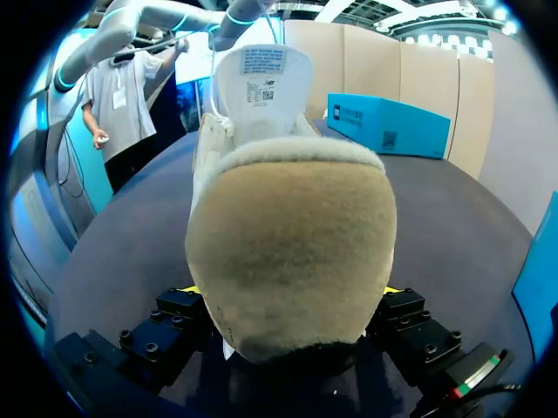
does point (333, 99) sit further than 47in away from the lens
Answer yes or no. No
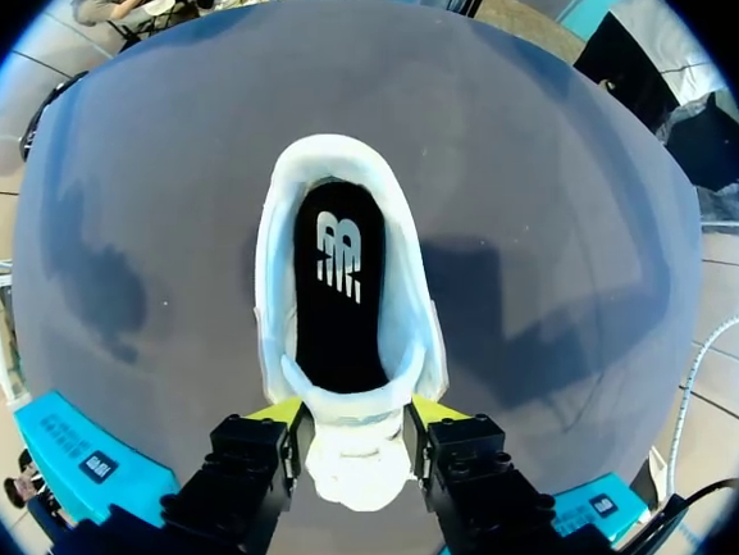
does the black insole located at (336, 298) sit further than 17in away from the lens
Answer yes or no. No
